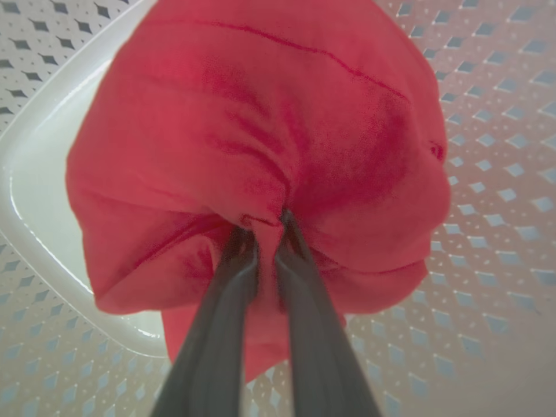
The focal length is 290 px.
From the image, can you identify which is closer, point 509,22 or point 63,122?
point 509,22

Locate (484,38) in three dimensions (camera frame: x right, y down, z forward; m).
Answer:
(0.097, -0.080, 0.129)

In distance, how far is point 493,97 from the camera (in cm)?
14.1

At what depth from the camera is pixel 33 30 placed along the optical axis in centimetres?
12.5

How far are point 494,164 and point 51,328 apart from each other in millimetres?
261

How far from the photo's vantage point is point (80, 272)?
0.191m

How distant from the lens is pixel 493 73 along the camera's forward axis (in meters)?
0.136

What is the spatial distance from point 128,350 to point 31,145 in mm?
152

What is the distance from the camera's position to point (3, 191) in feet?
0.542

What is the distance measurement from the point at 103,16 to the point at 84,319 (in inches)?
7.23

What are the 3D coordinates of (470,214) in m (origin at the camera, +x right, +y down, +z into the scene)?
(0.101, 0.003, 0.149)

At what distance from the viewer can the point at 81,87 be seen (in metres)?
0.171

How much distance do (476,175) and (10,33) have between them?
23.9cm

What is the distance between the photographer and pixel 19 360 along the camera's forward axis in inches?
5.46

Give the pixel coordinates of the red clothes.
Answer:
[251,132]

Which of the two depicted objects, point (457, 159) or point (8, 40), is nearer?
point (8, 40)

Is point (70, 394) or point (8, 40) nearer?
point (8, 40)

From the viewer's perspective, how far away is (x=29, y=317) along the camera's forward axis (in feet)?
0.503
